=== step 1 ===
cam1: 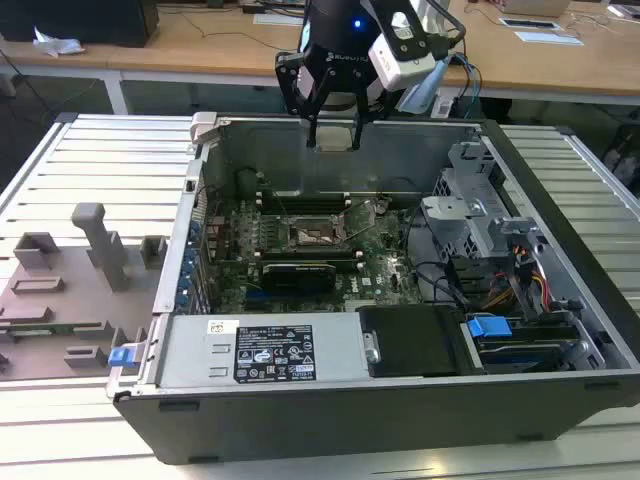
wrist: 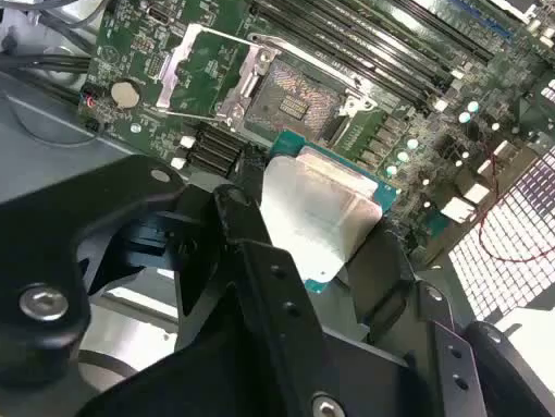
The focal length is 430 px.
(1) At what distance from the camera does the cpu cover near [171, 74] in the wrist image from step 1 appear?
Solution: About 10.5 in from the camera.
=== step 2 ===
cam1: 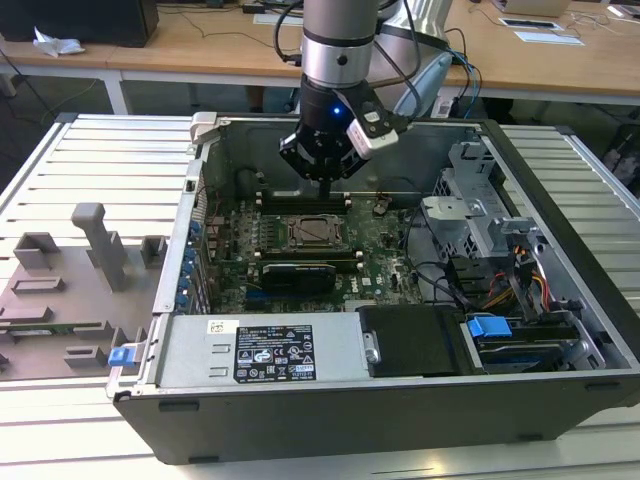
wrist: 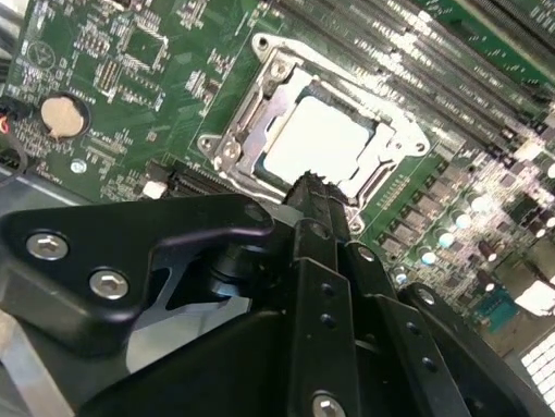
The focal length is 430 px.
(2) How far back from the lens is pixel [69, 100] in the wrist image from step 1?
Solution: Pixel [69, 100] in the wrist image from step 1 sits about 13.5 in away.
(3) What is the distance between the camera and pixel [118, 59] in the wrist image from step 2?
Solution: It's roughly 8.0 in from the lens.
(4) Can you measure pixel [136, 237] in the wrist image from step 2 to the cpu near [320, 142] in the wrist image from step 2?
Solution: roughly 5.6 in
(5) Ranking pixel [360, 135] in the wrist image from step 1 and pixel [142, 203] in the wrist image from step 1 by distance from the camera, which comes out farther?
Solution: That would be pixel [360, 135] in the wrist image from step 1.
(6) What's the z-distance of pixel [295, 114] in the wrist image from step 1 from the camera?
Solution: Roughly 12.7 in.
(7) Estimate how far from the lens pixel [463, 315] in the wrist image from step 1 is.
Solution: I'd estimate 11.8 in.
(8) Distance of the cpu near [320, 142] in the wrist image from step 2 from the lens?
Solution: The depth is 8.4 in.
